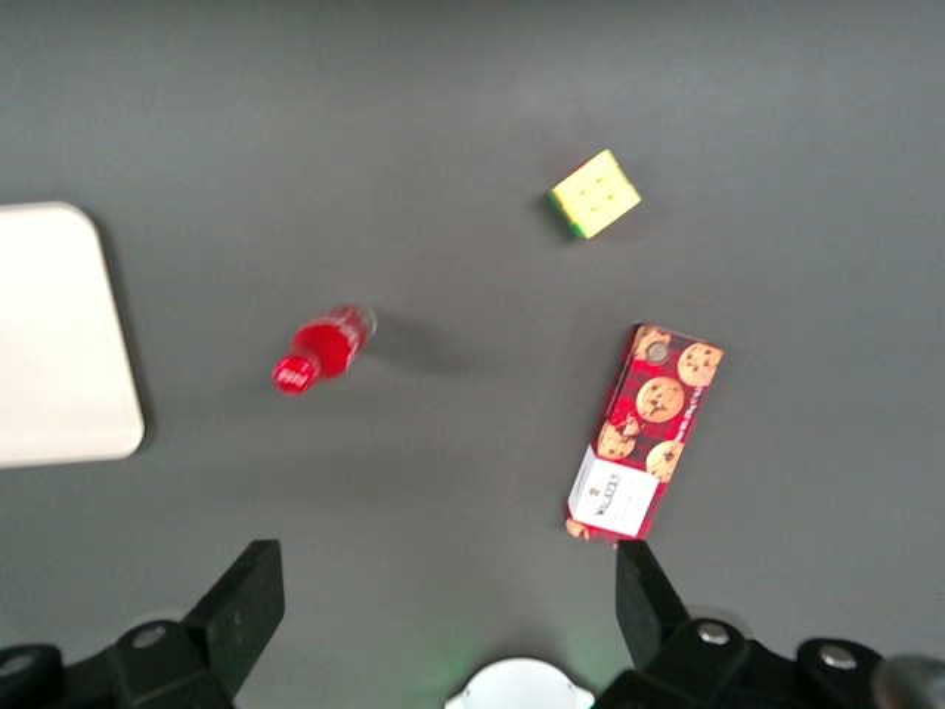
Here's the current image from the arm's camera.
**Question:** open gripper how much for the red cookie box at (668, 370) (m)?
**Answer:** Roughly 0.091 meters

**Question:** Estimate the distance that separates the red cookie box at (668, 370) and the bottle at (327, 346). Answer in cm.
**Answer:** Roughly 33.1 centimeters

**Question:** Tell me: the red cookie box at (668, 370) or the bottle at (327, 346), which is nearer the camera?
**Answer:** The bottle

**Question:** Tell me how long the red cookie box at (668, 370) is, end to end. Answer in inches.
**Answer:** Roughly 9.3 inches

